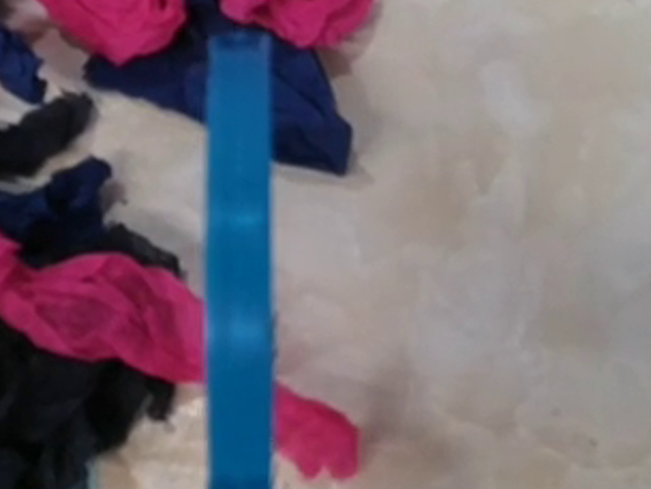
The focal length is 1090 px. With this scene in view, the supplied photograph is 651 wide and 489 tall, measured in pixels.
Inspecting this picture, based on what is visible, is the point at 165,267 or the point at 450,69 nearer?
the point at 165,267

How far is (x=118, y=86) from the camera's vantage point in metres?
0.31

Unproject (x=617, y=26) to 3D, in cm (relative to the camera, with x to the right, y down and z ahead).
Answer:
(8.6, -6.3, 31.3)

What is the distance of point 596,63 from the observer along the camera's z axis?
30.9cm

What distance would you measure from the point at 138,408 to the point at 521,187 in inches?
4.67

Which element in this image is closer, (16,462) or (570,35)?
(16,462)

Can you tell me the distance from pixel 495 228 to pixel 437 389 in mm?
47

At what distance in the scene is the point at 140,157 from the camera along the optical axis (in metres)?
0.31

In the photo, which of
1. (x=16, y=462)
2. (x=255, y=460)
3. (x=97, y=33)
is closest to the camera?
(x=255, y=460)

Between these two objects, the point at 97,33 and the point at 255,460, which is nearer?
the point at 255,460

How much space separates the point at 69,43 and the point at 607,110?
6.34 inches

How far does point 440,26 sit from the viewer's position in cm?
31.8

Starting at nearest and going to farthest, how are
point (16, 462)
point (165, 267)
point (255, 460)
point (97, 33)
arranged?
1. point (255, 460)
2. point (16, 462)
3. point (165, 267)
4. point (97, 33)

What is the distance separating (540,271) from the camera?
289mm

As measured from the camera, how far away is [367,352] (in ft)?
0.94

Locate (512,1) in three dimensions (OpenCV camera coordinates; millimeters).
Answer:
(56, -72, 319)

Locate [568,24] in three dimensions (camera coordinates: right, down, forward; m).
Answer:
(0.072, -0.064, 0.315)

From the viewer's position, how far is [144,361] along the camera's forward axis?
26.6 centimetres

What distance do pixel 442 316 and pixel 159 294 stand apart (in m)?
0.07

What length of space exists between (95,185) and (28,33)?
0.07 meters

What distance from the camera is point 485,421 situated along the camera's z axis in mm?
276

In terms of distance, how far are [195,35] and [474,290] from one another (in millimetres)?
107

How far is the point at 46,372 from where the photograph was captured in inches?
10.20
